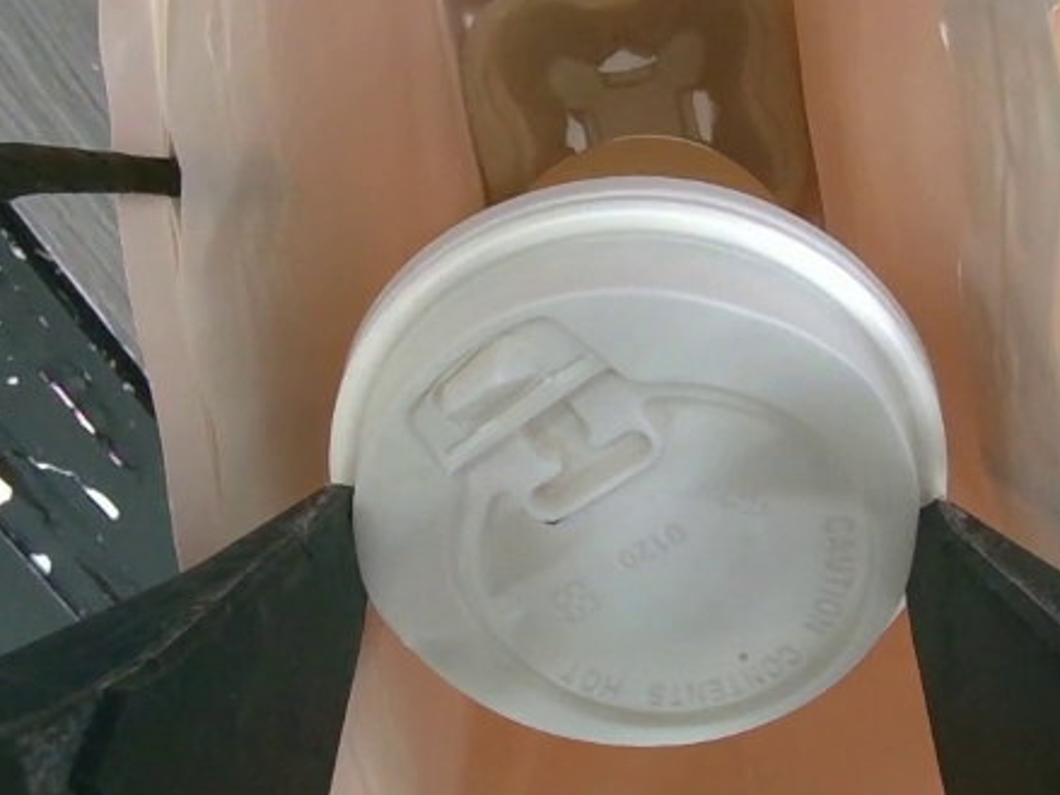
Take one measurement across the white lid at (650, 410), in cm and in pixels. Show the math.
True size ≈ 8.3 cm
Edge pixels: (530, 723), (735, 193)
Size in pixels = sqrt((735 - 530)^2 + (723 - 193)^2) = 568 px
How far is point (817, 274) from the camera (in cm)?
13.4
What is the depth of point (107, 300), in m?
0.35
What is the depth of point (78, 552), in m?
0.35
